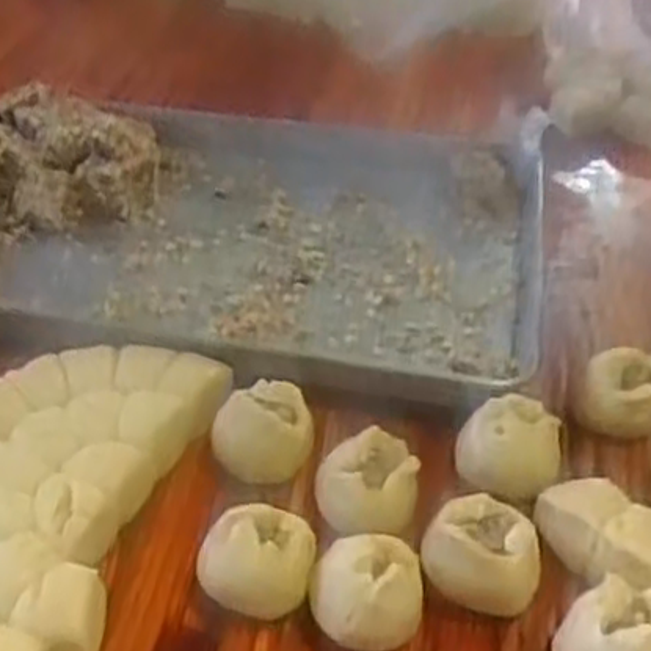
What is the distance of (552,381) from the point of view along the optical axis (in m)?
0.890

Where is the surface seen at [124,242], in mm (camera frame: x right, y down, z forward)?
(-202, -83, 1029)

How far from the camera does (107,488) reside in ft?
2.341

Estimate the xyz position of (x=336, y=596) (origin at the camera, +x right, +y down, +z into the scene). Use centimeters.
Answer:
(0.7, 17.3, 65.3)

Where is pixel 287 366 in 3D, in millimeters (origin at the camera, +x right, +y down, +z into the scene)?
(-31, 33, 831)

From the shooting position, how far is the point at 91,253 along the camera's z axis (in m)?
1.016

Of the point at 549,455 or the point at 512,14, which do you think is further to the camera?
the point at 512,14

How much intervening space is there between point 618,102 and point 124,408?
0.847m

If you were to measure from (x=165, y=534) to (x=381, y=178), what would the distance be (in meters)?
0.537

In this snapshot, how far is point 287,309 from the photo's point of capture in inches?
37.58

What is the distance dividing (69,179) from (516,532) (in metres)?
0.599

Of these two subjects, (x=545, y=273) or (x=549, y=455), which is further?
(x=545, y=273)

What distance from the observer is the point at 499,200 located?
1103 millimetres

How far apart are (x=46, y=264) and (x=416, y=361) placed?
37.4cm

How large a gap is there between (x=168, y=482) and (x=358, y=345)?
22.0 cm

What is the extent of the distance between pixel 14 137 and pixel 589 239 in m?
0.619

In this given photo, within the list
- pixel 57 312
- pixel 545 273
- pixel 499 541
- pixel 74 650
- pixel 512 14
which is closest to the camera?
pixel 74 650

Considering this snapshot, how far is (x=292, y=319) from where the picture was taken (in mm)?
947

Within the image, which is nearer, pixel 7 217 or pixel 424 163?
pixel 7 217

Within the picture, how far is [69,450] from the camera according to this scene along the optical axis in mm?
750

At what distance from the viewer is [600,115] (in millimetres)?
1372

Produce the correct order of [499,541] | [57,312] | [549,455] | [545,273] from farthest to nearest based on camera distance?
[545,273] → [57,312] → [549,455] → [499,541]

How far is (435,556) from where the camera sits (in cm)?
68.7
